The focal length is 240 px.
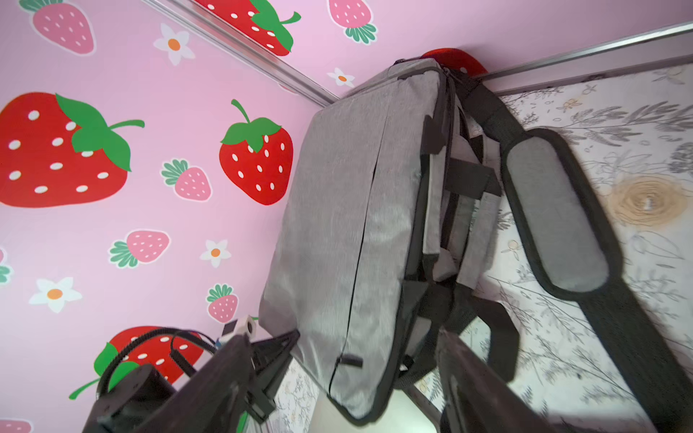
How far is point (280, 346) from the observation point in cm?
30.0

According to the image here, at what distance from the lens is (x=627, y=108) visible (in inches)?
8.42

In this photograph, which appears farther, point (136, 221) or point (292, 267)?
point (136, 221)

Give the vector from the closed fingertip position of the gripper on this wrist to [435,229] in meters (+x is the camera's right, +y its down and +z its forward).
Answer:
(0.091, -0.035, 0.144)

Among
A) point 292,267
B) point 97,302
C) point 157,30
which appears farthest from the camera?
point 97,302

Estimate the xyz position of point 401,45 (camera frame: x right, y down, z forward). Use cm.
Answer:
(8.9, -23.4, 36.5)

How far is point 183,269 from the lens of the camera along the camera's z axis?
53.1cm

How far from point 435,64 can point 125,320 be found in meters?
0.706

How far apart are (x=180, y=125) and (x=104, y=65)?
0.130 metres

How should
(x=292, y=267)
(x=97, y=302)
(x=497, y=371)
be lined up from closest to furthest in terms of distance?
(x=497, y=371) → (x=292, y=267) → (x=97, y=302)

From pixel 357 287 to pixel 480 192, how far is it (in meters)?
0.169

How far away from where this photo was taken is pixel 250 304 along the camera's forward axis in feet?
2.051

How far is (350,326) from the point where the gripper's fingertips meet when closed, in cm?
19.5

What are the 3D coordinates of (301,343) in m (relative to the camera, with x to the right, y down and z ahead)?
(-0.056, 0.169, 0.335)

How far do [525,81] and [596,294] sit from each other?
9.53 inches

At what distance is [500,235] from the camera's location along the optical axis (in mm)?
273

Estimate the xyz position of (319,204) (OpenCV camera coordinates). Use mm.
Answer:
(-35, -13, 387)

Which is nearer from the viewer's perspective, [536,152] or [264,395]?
[536,152]

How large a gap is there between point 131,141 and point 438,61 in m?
0.547

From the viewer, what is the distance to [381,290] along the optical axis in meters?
0.256

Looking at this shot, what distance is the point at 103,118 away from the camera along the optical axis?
16.65 inches

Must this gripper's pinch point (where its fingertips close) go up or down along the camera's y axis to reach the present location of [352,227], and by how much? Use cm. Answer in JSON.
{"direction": "up", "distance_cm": 3.3}

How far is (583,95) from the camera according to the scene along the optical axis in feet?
0.791

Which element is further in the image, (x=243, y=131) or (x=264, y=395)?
(x=243, y=131)

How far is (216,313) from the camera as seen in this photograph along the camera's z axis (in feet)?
1.922

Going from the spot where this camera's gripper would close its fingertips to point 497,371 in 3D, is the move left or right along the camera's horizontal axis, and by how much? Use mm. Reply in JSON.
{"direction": "right", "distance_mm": 143}

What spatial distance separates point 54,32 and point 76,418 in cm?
66.1
